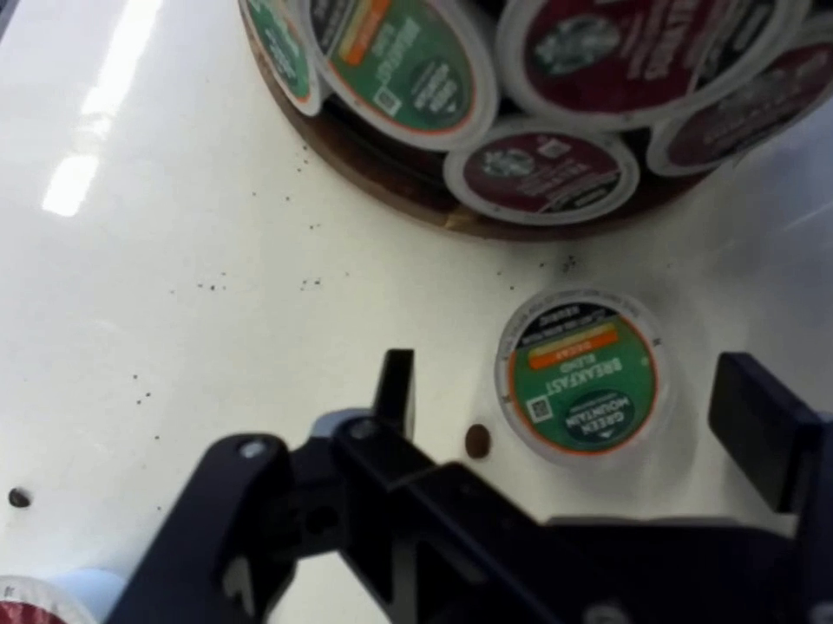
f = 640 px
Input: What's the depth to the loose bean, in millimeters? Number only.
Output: 203
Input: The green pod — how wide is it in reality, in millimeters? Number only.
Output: 44
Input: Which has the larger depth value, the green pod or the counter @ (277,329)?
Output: counter
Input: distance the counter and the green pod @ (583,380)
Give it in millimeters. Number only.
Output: 98
